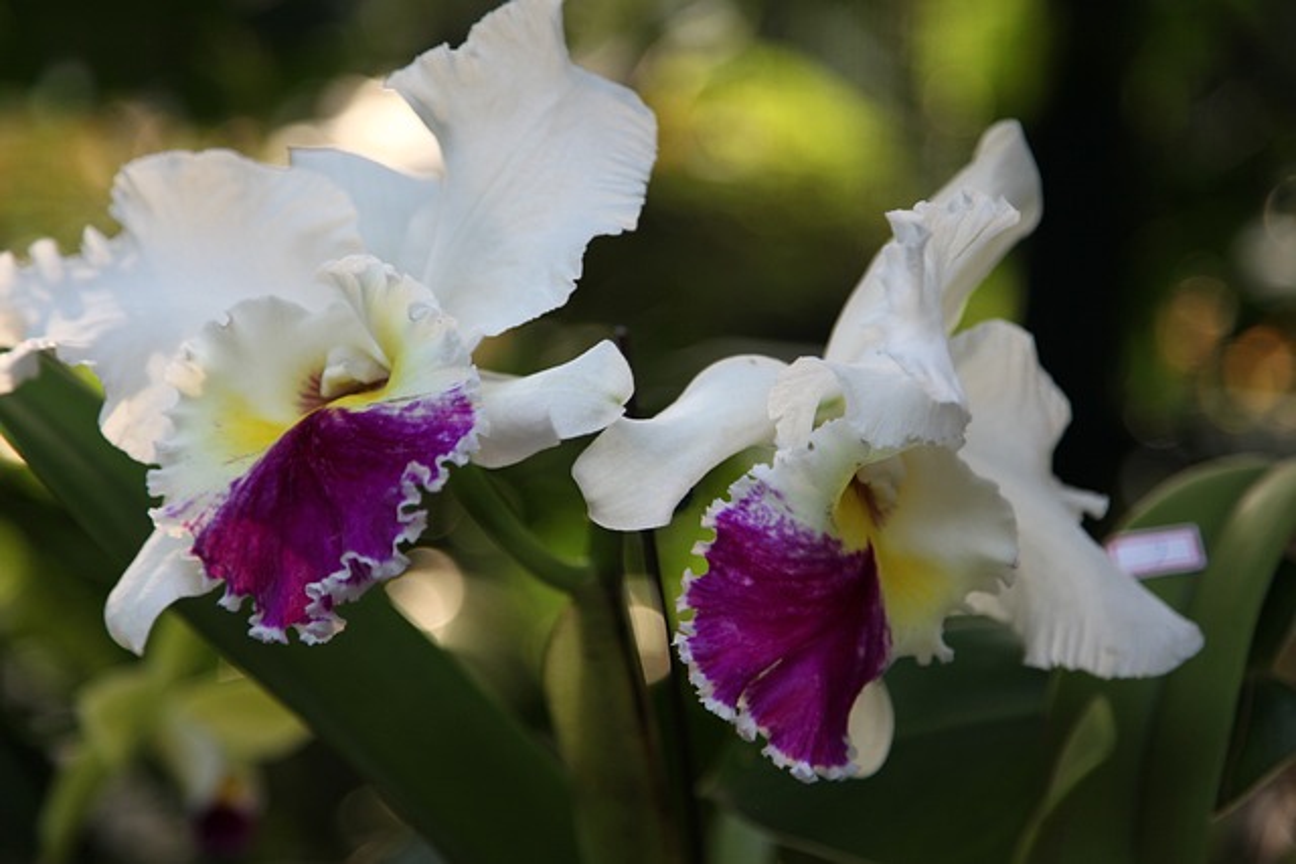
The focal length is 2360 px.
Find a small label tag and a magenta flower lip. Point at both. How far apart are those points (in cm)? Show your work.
Small label tag: pixel (1159, 551), depth ~ 62.5 cm
Magenta flower lip: pixel (784, 632), depth ~ 49.9 cm
Difference in the image plane ~ 10.7 cm
Depth difference = 62.5 - 49.9 = 12.6 cm
Straight-line distance = sqrt(difference in the image plane**2 + depth difference**2) = sqrt(10.7**2 + 12.6**2) = 16.5 cm
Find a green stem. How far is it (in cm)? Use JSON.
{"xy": [513, 531], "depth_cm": 54.1}
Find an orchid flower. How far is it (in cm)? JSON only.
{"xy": [883, 494], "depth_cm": 52.9}
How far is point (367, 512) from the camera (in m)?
0.499
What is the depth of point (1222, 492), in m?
0.648
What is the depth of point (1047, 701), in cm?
60.2
